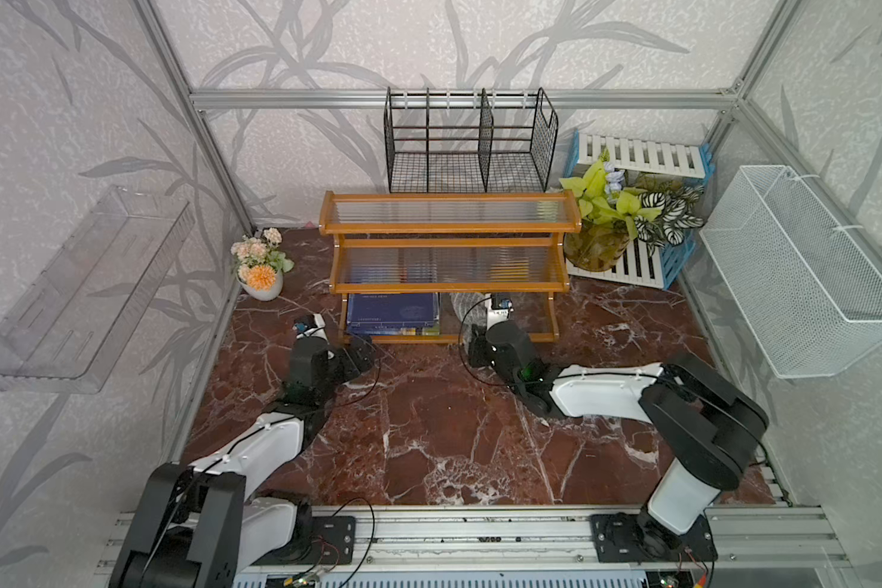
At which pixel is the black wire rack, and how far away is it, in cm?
(437, 140), 106.3 cm
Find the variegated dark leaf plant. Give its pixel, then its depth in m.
(674, 200), 0.913 m
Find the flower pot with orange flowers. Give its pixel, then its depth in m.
(260, 268), 0.993 m
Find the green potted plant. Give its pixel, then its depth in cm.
(609, 216), 92.8 cm
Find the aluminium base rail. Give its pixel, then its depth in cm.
(779, 534), 77.1 cm
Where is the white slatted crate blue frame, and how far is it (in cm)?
(640, 162), 98.7 cm
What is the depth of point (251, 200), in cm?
119.7
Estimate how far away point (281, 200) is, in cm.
120.1
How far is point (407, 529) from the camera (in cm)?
77.0
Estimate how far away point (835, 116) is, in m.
0.76
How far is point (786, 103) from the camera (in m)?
0.86
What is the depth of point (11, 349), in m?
0.58
